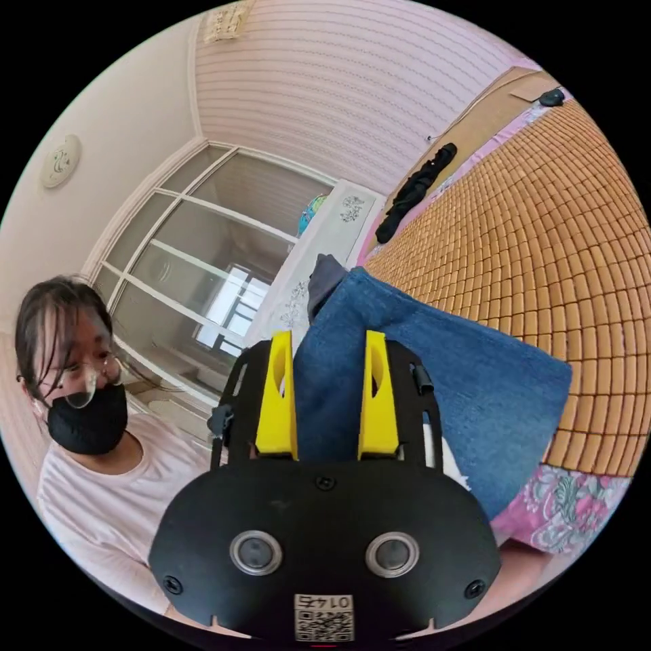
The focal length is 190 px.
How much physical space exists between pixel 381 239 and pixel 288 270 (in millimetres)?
671

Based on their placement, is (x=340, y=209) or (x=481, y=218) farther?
(x=340, y=209)

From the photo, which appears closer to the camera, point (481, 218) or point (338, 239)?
point (481, 218)

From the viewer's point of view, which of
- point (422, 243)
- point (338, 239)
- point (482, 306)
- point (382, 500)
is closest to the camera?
point (382, 500)

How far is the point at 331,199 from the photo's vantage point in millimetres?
1446

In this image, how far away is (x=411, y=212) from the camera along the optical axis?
811 mm

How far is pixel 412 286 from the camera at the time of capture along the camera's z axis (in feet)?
1.77

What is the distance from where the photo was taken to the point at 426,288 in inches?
18.58

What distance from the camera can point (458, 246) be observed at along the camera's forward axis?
0.39 metres

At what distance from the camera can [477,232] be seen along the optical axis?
0.33m

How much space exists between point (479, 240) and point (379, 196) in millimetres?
1641

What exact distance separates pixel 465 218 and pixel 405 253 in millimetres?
309

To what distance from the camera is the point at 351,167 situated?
1.37 metres

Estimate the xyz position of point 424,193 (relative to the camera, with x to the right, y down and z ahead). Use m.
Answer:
(0.484, -0.696, 0.726)

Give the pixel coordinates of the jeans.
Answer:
(434,380)

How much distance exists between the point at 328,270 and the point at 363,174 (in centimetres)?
135.6

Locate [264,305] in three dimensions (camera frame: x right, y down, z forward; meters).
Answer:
(-0.435, -0.191, 1.250)

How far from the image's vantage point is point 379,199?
1515mm
